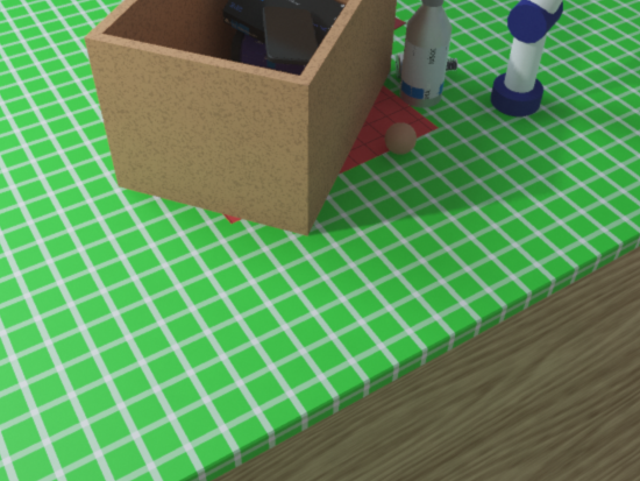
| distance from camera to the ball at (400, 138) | 101.2 centimetres |
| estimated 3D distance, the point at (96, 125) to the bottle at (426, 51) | 47.4 centimetres |
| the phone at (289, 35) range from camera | 100.5 centimetres |
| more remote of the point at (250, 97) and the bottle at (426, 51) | The bottle at (426, 51) |
